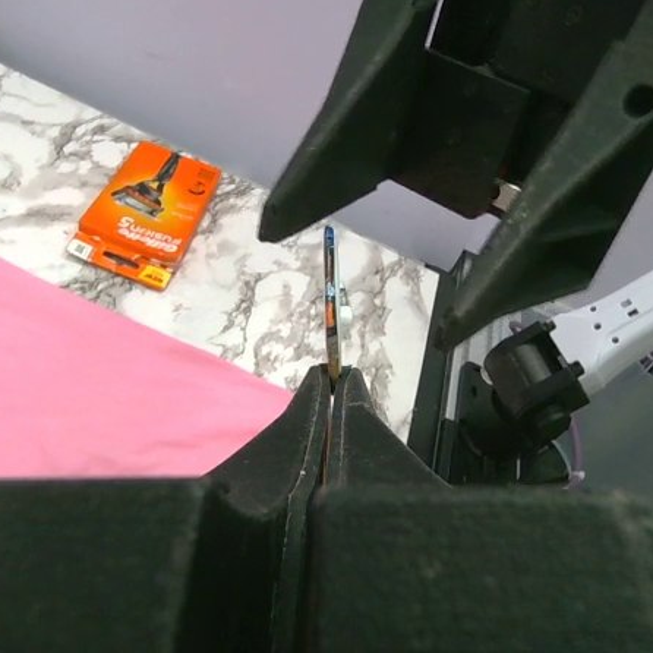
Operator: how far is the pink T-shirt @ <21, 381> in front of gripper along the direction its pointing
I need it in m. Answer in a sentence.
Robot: Counting only the direction the gripper points, the pink T-shirt @ <21, 381> is ahead of the jaw tips by 0.161 meters.
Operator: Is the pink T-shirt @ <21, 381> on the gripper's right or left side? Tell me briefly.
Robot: The pink T-shirt @ <21, 381> is positioned to the gripper's left.
